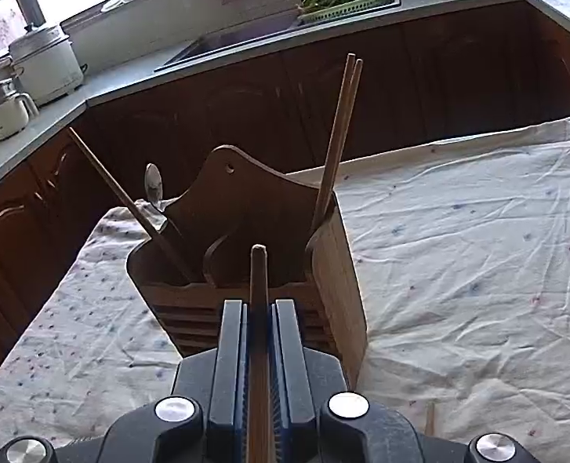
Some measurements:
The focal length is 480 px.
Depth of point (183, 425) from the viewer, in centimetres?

7.5 centimetres

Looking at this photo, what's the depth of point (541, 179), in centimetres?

48.5 centimetres

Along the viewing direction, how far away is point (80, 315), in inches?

21.5 inches

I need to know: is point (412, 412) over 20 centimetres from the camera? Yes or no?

Yes

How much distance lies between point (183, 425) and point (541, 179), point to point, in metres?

0.518 metres

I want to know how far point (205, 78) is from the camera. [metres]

1.383 metres

